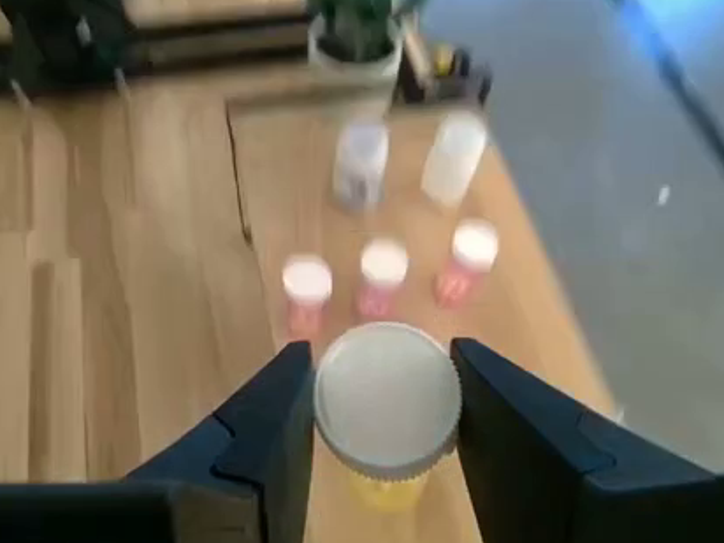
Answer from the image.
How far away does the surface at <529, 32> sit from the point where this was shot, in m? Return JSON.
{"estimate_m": 2.038}
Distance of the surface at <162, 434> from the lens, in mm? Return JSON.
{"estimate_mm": 462}
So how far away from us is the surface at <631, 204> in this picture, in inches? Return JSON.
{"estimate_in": 67.7}
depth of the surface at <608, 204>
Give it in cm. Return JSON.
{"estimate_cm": 171.0}
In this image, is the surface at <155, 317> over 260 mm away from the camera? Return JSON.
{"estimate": true}
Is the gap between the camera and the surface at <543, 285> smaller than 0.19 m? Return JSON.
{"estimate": false}
